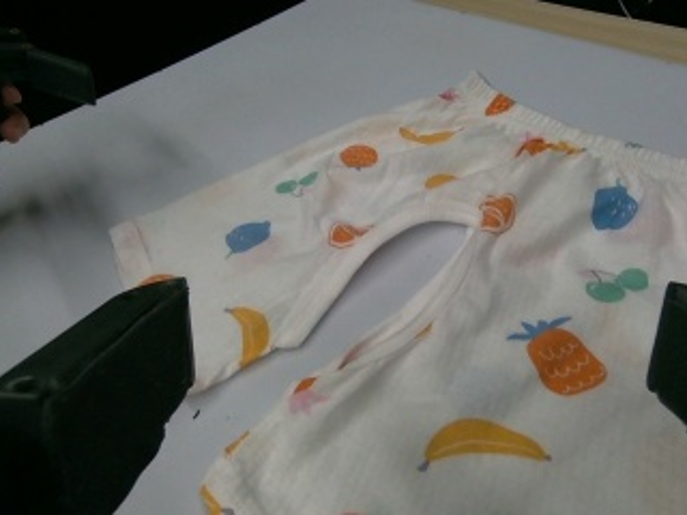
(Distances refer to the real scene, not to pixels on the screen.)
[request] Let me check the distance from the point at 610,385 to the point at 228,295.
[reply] 7.4 in.
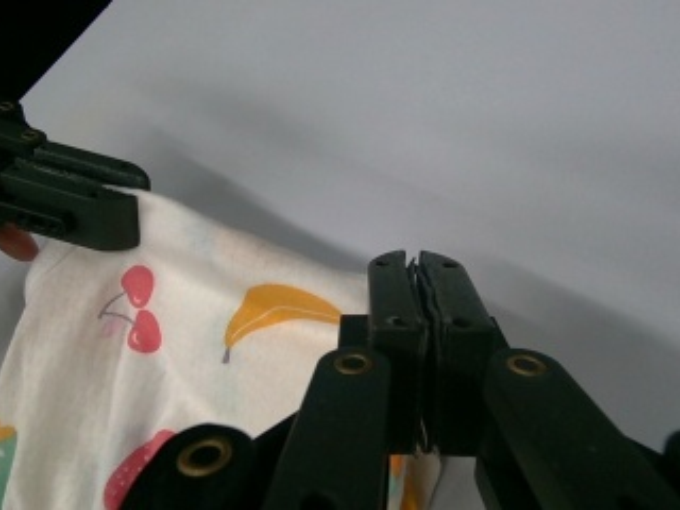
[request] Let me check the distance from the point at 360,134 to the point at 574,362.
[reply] 4.9 in.
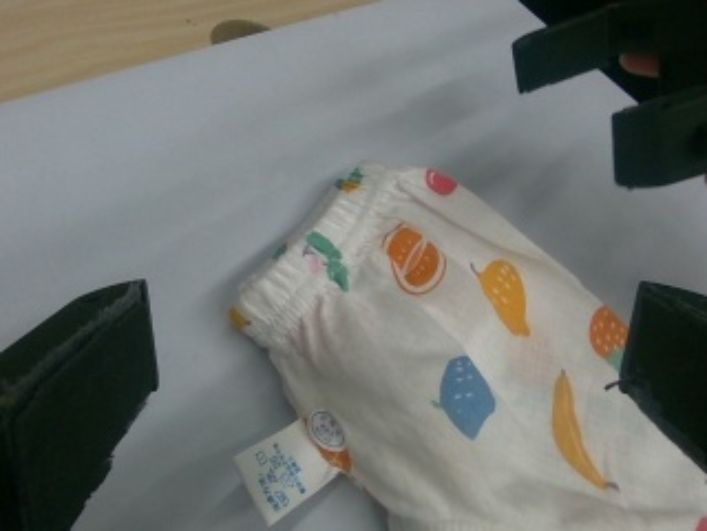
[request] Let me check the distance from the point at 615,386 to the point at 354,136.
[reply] 6.8 in.
